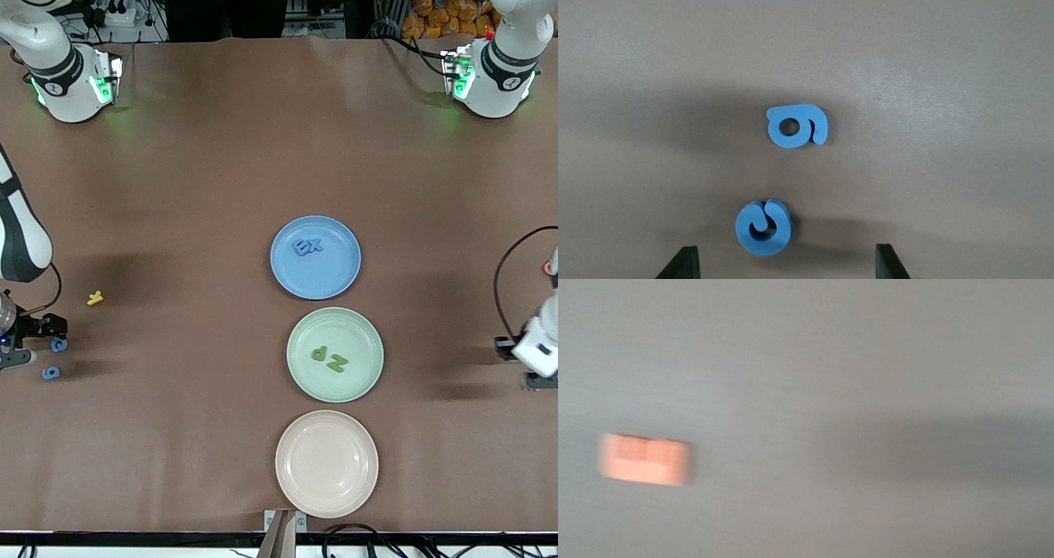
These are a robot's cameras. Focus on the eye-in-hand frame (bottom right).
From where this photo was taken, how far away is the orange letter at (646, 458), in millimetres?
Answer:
210 mm
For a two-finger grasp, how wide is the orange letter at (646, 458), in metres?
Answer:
0.020 m
